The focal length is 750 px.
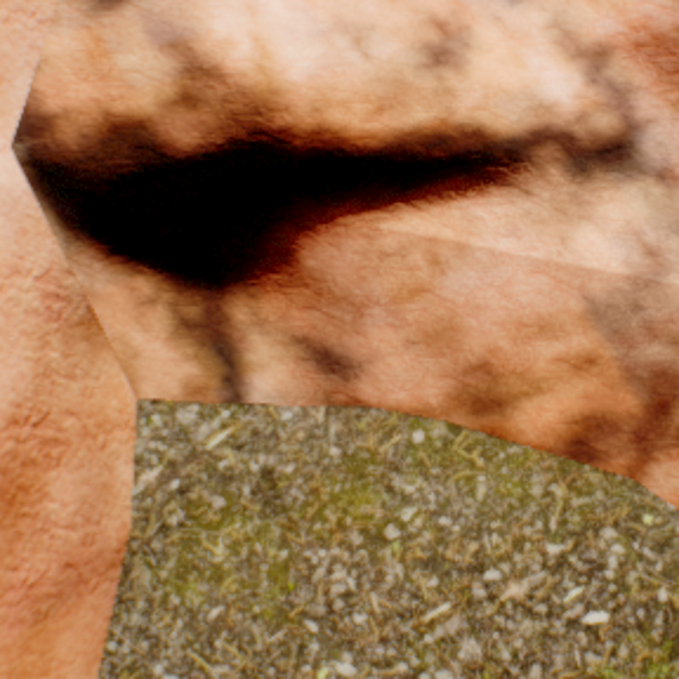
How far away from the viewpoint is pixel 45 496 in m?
2.97

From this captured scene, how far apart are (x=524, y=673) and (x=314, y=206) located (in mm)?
1880

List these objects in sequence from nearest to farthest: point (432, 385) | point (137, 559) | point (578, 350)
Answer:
point (578, 350) < point (432, 385) < point (137, 559)

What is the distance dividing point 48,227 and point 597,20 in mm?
2350

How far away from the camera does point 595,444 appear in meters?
2.91

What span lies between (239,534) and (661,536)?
1610mm

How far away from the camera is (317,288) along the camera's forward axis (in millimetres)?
2950

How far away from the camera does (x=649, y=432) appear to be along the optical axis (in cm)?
284

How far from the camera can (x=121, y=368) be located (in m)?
3.28

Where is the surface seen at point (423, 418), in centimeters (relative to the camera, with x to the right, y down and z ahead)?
(35, 30, 304)

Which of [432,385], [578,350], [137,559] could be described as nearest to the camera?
[578,350]

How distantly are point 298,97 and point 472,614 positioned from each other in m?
2.08

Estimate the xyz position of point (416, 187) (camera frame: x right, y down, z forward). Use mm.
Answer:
(300, -583, 2818)

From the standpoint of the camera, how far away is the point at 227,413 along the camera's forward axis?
322 centimetres

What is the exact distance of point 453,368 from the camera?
294 cm

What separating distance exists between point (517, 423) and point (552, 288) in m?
0.58

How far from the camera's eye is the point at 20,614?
2.87 m

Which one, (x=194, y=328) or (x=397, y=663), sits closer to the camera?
(x=397, y=663)

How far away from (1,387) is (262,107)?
1.34 meters

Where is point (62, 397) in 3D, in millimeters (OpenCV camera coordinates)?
(-963, 184, 3067)

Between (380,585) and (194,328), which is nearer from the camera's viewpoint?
(380,585)

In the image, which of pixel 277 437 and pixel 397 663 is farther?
pixel 277 437

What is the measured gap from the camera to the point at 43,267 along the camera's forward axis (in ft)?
10.1
